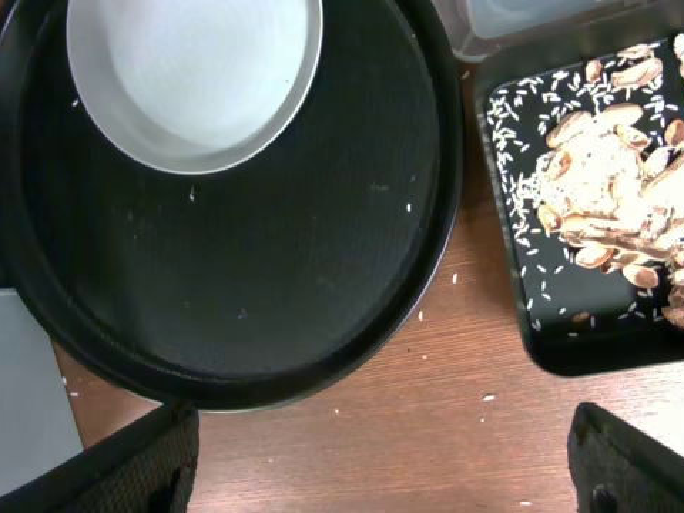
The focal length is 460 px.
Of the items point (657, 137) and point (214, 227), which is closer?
point (657, 137)

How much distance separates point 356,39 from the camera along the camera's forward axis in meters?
0.303

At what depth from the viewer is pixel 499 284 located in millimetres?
294

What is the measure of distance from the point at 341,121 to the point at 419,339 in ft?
0.513

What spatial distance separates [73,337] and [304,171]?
0.223 metres

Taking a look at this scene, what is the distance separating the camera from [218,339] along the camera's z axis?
0.353m

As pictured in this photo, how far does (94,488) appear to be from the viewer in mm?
66

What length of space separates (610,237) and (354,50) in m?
0.201

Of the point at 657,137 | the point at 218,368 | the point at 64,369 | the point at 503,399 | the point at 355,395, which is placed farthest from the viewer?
the point at 64,369

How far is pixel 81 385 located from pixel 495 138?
1.223 feet

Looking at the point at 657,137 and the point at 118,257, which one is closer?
the point at 657,137

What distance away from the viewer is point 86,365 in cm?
36.4

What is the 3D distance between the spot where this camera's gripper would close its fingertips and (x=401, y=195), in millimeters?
224

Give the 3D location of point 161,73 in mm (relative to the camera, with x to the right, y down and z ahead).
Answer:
(-129, -132, 344)

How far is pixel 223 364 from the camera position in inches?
13.91

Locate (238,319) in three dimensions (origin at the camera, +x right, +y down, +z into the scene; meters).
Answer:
(-0.075, 0.046, 0.346)

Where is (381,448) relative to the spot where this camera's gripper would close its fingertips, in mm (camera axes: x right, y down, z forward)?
(20, 101, 232)

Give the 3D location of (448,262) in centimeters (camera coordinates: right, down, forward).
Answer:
(7.1, 0.4, 30.2)

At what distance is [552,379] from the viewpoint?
0.290 meters

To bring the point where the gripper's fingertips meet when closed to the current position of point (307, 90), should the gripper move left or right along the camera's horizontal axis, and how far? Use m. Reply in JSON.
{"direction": "left", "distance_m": 0.030}

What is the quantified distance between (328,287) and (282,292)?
0.034m

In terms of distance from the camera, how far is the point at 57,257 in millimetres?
385

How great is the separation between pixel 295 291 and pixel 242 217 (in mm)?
65

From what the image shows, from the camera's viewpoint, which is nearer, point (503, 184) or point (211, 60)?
point (503, 184)

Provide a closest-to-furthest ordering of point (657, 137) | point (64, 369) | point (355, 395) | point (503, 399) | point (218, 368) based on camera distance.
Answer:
point (657, 137), point (503, 399), point (355, 395), point (218, 368), point (64, 369)

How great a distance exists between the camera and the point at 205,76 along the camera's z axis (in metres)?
0.335

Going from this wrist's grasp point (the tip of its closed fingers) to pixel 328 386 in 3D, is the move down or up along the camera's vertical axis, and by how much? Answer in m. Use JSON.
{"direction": "down", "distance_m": 0.053}
